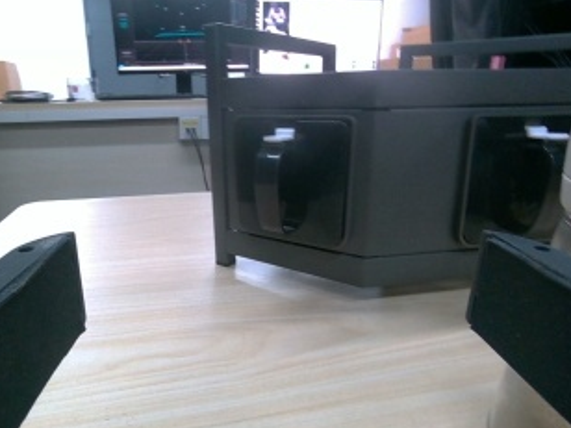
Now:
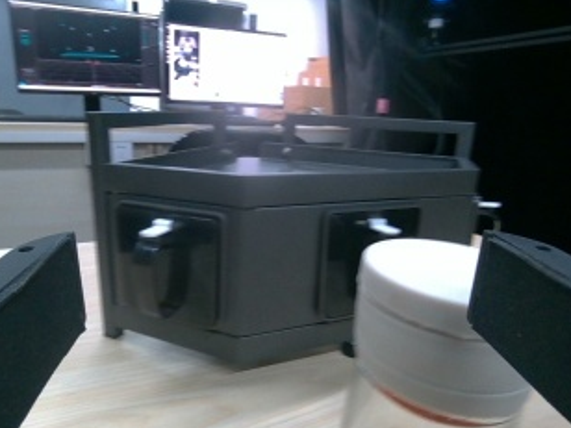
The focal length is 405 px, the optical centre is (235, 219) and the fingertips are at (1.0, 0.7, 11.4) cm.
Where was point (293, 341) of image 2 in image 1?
[427, 269]
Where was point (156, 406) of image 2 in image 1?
[277, 323]
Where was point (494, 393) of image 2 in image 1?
out of view
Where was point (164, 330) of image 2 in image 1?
[280, 255]
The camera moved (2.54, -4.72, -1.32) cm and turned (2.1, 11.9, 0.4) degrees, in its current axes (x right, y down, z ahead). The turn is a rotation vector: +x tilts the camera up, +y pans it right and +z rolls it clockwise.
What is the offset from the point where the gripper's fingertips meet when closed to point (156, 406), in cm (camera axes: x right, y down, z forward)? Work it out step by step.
Same point in image 1: (277, 323)
Lens distortion: small
Corrected for the turn = (277, 323) rotated by (-2.1, -11.9, -0.4) degrees = (193, 339)
Disparity in y = 339 - 406 = -67 px
Pixels from centre = 339 - 219 = 120 px
Depth = (focal length · move down - pixels from centre · move ahead) / disparity = (405 · (-4.72) - 120 · (-1.32)) / (-67) = (-1911.6 - (-158.4)) / (-67) = -1753.2 / (-67) = 26.2 cm
Right of the camera = (x - centre x) · depth / focal length = (156 - 235) · 26.2 / 405 = -5.1 cm
Down from the camera = (y - centre y) · depth / focal length = (406 - 219) · 26.2 / 405 = 12.1 cm
From the fingertips = (right, down, depth) - fingertips = (-5.1, 12.1, 26.2) - (1.0, 0.7, 11.4) = (-6.1, 11.4, 14.8) cm
Between the fingers? no
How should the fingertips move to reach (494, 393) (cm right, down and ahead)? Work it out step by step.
Same point in image 1: out of view, so can't triangulate
Estimated depth ≈ 12.3 cm
Right of the camera ≈ 8.0 cm
Down from the camera ≈ 5.4 cm
From the fingertips = (right, down, depth) - fingertips = (8.0, 5.4, 12.3) - (1.0, 0.7, 11.4) = (7.0, 4.7, 0.9) cm
Between the fingers? no
